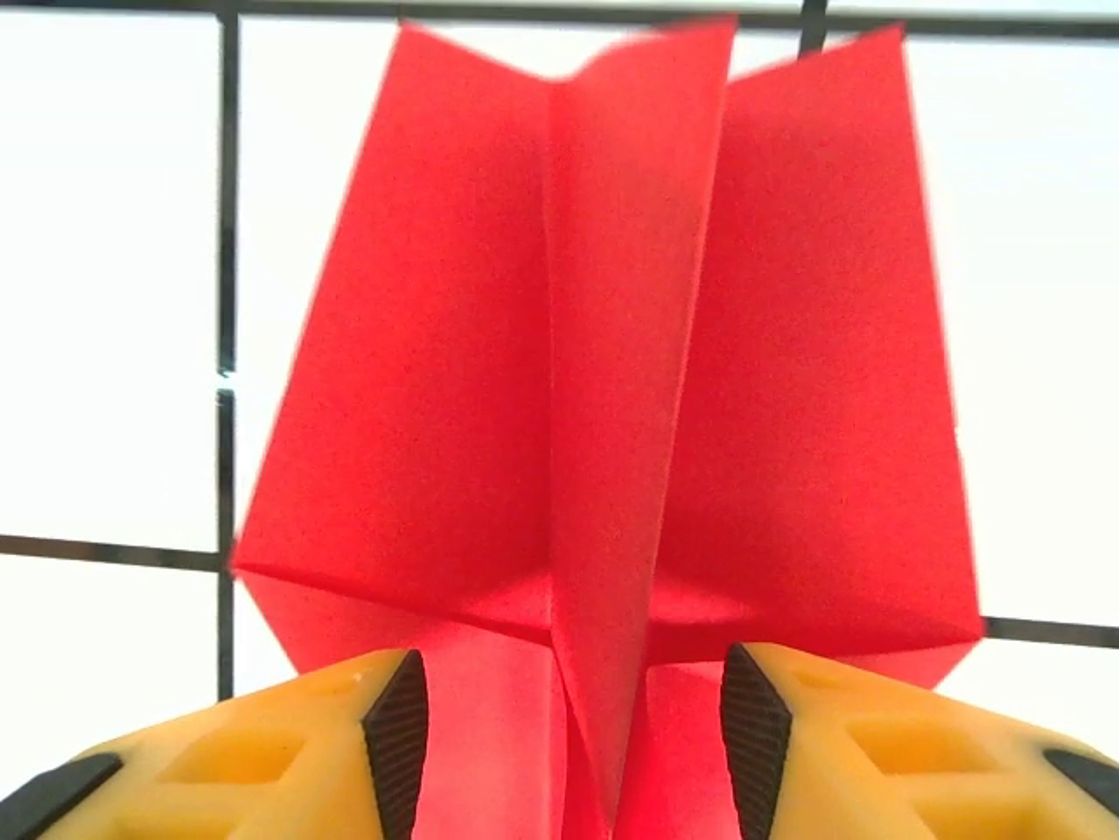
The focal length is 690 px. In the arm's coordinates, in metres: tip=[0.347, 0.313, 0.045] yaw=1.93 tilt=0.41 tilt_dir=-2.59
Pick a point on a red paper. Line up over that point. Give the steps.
Red paper: pixel (530, 289)
Going straight down, the gripper lands at: (581, 640)
Offset right in the picture: about -0.009 m
Offset up in the picture: about 0.057 m
Picture right, in the arm's axes = (cos(yaw), sin(yaw)) = (cos(1.93), sin(1.93)) = (-0.352, 0.936)
Picture up, in the arm's axes = (-sin(yaw), cos(yaw)) = (-0.936, -0.352)
Move = offset right * picture right + offset up * picture up = -0.009 * (-0.352, 0.936) + 0.057 * (-0.936, -0.352) = (-0.050, -0.028) m
Goal = tip + move = (0.347, 0.313) + (-0.050, -0.028) = (0.297, 0.285) m
Distance to move = sqrt((-0.050)^2 + (-0.028)^2) = 0.057 m
Lined up before moving (within 0.02 m)? 0.057 >= 0.02, so no
